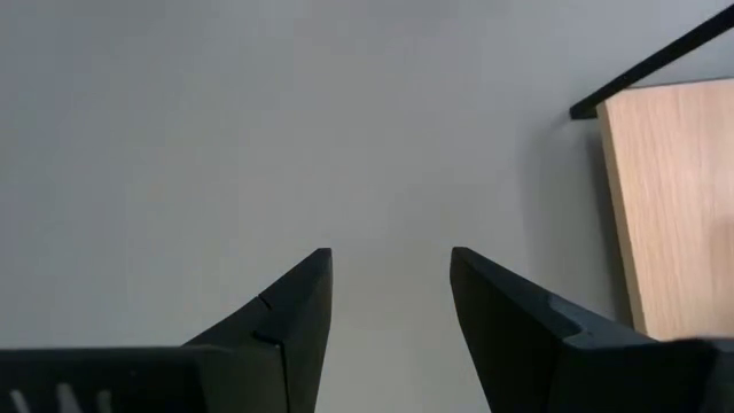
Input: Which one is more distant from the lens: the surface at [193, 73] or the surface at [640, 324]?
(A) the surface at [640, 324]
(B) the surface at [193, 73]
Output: B
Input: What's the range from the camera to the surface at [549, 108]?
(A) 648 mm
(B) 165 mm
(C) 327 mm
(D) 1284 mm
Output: C
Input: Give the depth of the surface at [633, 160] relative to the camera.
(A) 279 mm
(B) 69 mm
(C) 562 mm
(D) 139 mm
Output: A
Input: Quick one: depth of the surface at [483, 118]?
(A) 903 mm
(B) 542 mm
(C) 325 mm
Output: C
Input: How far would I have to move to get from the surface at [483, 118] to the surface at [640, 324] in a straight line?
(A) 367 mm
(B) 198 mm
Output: B
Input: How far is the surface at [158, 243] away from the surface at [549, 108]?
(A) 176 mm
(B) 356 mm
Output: B
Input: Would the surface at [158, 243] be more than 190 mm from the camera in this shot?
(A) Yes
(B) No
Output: A
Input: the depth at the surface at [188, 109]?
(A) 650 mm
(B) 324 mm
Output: B
